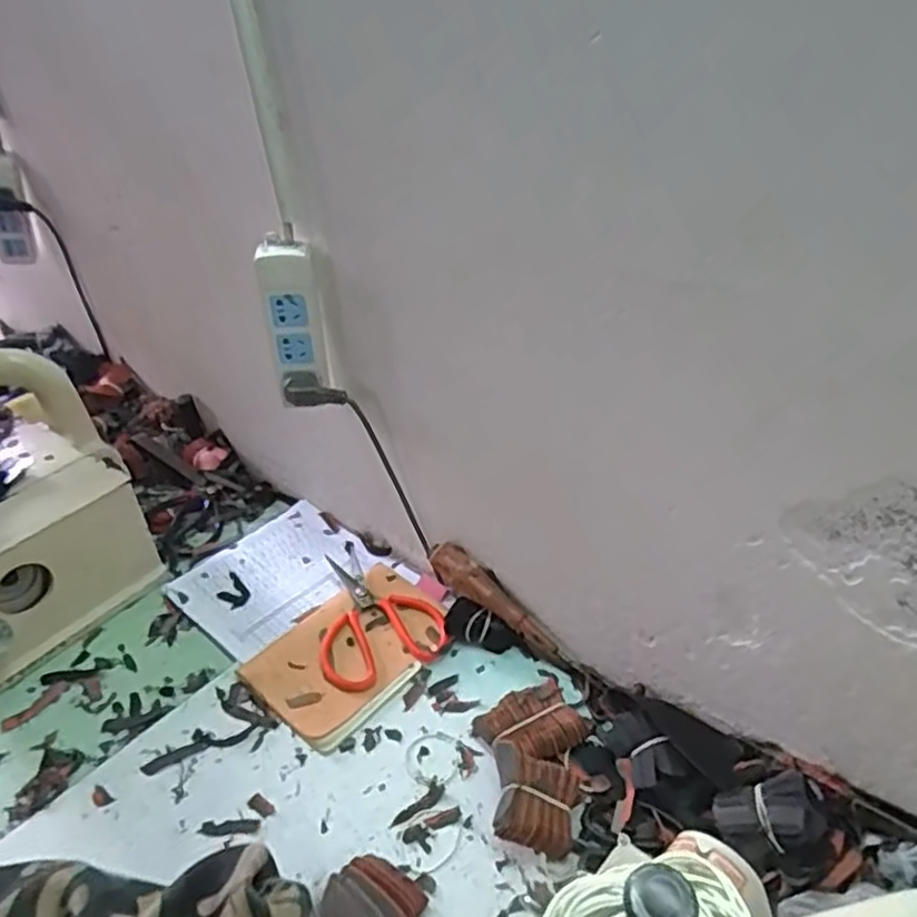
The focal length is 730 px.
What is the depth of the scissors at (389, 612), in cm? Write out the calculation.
Edge pixels: (336, 563), (337, 689)
Real size across the line of sight ≈ 14.3 cm
Size in the image = √((337 − 336)² + (689 − 563)²) = 126 px
Depth = focal length × real size / size in the image = 730 × 14.3 / 126 = 82.8 cm
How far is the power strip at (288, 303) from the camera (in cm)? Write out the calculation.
Edge pixels: (277, 234), (311, 392)
Real size across the line of sight ≈ 16.2 cm
Size in the image = √((311 − 277)² + (392 − 234)²) = 162 px
Depth = focal length × real size / size in the image = 730 × 16.2 / 162 = 73.0 cm
